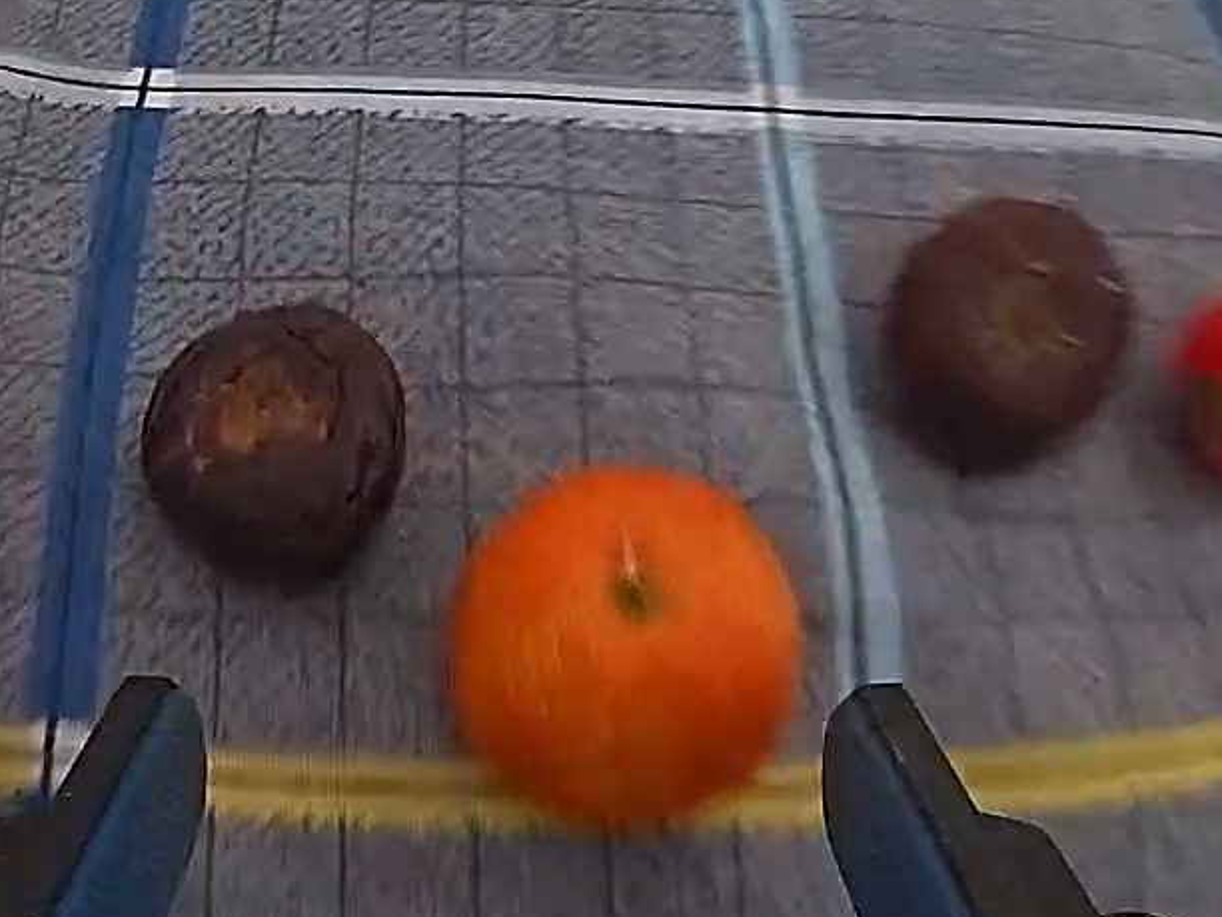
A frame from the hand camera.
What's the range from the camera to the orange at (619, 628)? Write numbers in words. Twelve centimetres.
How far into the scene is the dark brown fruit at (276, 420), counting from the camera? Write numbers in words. Fourteen centimetres.
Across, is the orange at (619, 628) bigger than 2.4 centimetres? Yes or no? Yes.
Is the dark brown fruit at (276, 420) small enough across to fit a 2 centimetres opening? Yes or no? No.
